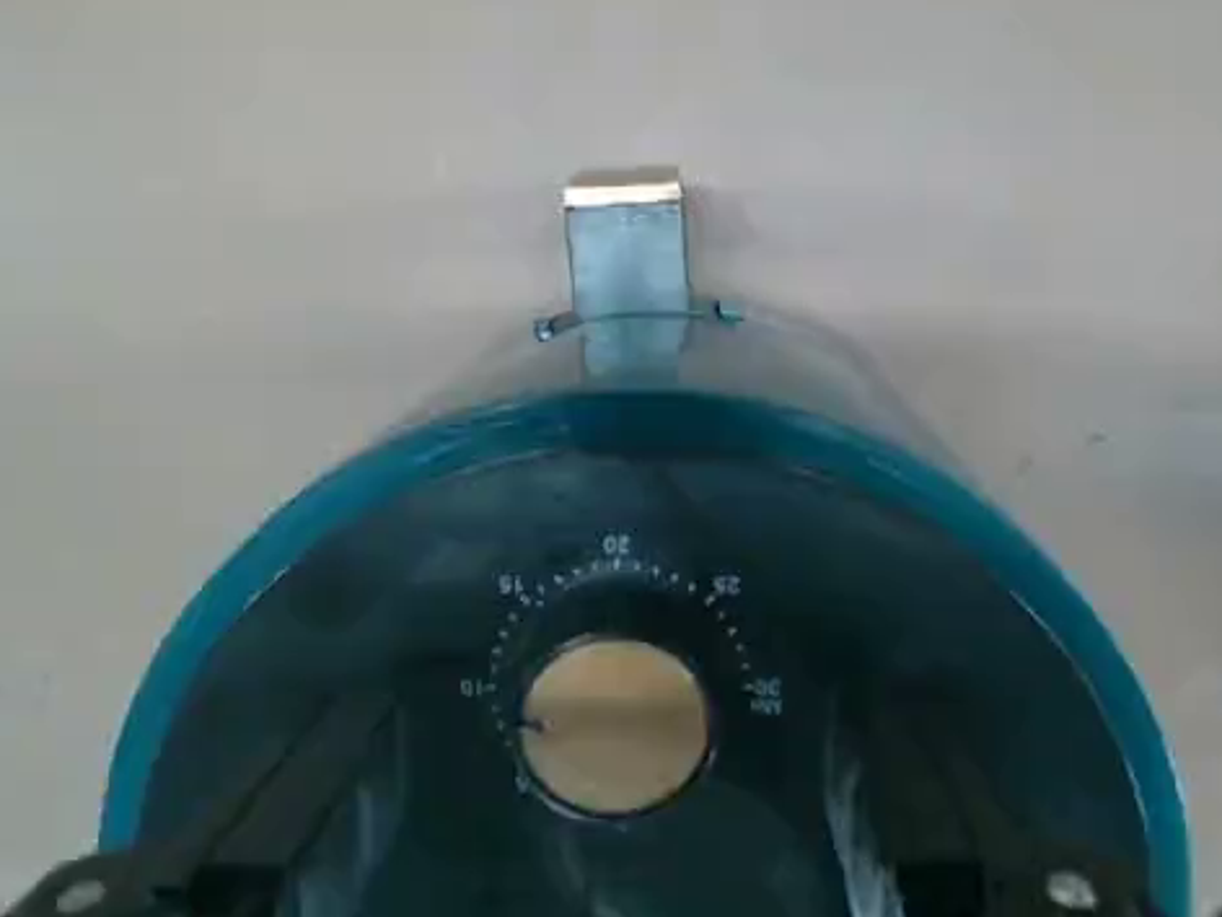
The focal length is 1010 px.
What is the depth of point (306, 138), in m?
0.425
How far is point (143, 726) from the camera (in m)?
0.186
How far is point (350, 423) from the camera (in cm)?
44.2
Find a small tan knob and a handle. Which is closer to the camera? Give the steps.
Small tan knob: at (607, 726), depth ≈ 16.0 cm
Handle: at (625, 249), depth ≈ 29.5 cm
Compare the depths: 16.0 < 29.5
Closer to the camera: small tan knob
